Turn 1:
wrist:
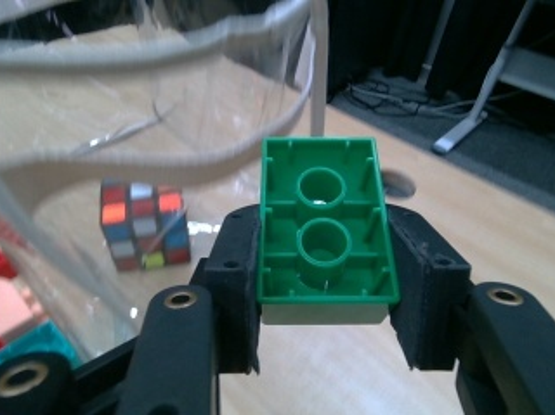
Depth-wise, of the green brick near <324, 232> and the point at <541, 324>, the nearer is the point at <541, 324>.
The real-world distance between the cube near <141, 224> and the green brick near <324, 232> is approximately 193 mm.
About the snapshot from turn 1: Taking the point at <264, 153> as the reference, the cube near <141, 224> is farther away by 147 mm.
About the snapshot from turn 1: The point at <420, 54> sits 1977 mm from the camera.
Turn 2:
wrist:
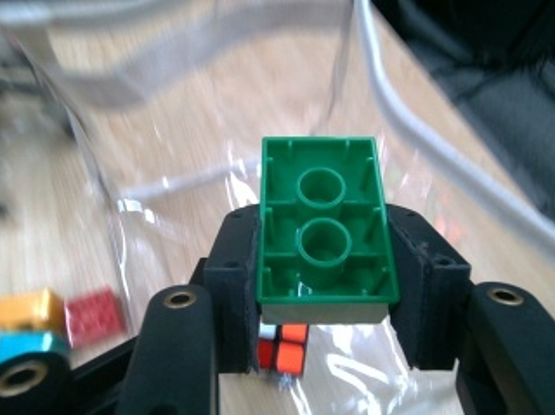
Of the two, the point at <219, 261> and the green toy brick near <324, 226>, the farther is the green toy brick near <324, 226>.
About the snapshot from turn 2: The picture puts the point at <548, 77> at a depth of 1500 mm.
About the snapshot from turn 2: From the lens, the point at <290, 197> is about 113 mm away.
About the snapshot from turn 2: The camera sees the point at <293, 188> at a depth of 115 mm.
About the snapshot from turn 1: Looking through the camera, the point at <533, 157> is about 1621 mm away.
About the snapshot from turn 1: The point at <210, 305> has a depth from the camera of 68 mm.
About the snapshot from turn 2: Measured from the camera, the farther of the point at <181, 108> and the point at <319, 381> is the point at <181, 108>.
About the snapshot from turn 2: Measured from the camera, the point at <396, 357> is 287 mm away.
